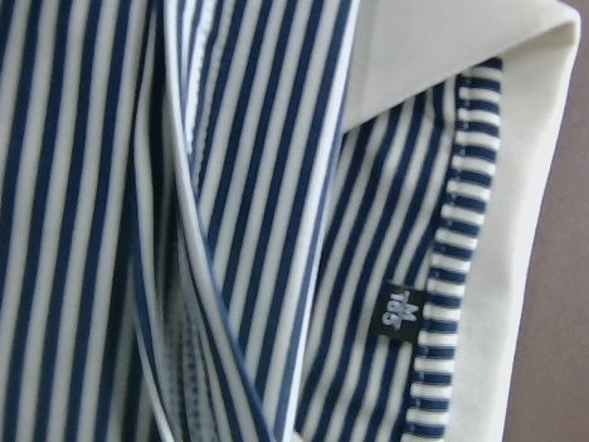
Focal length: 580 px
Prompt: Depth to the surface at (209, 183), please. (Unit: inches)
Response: The camera is 5.4 inches from the surface at (209, 183).

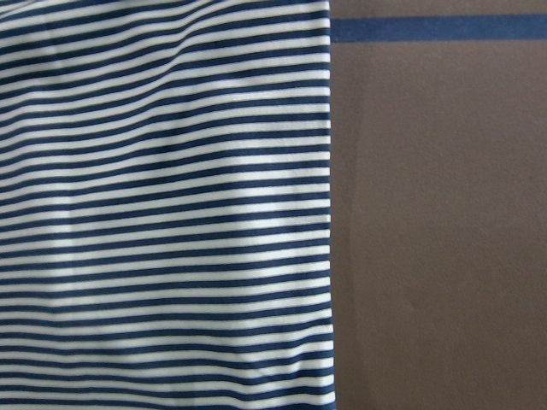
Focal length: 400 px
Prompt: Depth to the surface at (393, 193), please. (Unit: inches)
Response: The camera is 6.4 inches from the surface at (393, 193).

